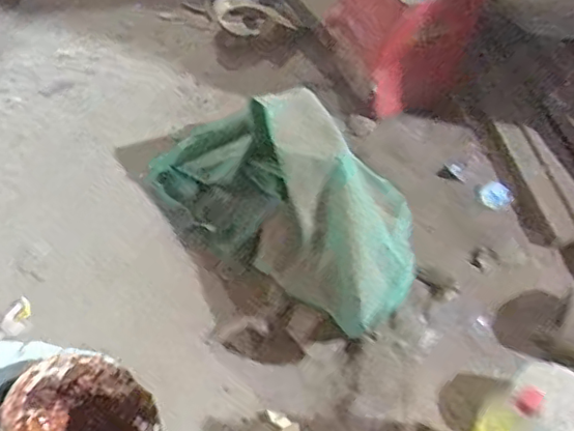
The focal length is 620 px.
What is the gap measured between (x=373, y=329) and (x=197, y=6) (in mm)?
1207

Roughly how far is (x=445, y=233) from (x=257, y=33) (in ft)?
2.778

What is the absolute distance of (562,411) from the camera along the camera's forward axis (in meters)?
1.009

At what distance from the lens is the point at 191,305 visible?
1.280m

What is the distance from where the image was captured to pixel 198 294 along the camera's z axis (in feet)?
4.250

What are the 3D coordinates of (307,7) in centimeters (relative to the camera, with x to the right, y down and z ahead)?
(5.7, -58.5, 174.7)

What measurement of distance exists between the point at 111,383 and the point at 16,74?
58.65 inches

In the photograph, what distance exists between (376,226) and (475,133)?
0.431m

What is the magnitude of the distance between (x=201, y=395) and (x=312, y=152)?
1.647ft

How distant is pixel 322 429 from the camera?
1110mm

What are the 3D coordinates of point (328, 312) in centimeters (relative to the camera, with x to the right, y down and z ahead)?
(7.7, 17.7, 113.9)

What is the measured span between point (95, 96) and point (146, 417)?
141.8 centimetres

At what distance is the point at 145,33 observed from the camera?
1.861m

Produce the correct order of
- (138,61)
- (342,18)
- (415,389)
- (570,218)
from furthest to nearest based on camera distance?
1. (138,61)
2. (342,18)
3. (570,218)
4. (415,389)

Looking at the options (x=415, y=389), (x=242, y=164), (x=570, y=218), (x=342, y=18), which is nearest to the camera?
(x=415, y=389)

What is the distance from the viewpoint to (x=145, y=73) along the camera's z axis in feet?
5.672

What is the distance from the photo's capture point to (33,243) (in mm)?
1360

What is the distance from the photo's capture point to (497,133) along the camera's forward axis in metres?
1.418

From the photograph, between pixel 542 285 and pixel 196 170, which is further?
pixel 196 170

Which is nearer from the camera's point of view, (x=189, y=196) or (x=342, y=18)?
(x=189, y=196)

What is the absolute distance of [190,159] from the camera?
1471 millimetres

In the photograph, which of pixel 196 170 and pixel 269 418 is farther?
pixel 196 170

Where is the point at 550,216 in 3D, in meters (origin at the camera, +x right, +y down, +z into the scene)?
(0.544, 0.001, 1.281)
